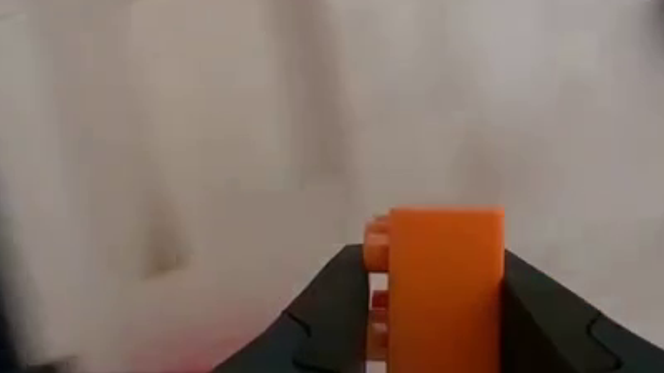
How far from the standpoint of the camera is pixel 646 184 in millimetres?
224

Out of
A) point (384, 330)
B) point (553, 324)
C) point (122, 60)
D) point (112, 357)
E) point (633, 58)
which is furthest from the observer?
point (112, 357)

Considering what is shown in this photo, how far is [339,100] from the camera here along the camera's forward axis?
24.2cm

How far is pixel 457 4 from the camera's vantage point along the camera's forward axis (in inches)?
8.93

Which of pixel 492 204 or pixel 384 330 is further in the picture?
pixel 492 204

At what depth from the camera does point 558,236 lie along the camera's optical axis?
0.767 ft

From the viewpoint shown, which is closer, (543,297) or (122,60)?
(543,297)

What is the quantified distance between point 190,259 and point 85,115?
8.5cm

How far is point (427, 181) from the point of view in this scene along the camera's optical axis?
0.789 feet

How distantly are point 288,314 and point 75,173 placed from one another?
0.228 metres

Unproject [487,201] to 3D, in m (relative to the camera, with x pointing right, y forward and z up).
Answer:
(0.070, 0.237, -0.007)

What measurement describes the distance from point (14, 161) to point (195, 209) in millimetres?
94

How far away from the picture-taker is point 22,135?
271 millimetres

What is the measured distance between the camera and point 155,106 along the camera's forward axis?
0.845 ft

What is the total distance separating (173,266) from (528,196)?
0.560 feet

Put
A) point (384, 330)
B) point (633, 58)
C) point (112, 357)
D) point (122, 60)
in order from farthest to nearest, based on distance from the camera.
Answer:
point (112, 357)
point (122, 60)
point (633, 58)
point (384, 330)

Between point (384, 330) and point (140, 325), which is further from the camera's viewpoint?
point (140, 325)

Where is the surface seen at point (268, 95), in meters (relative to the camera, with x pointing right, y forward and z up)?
(-0.029, 0.247, 0.042)

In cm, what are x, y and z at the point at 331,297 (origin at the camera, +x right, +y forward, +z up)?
(0.0, 8.1, -1.7)

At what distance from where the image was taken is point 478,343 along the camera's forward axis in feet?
0.284

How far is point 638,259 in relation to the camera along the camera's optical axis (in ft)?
0.752

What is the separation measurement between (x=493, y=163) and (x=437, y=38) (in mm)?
60

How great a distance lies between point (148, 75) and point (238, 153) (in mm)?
55
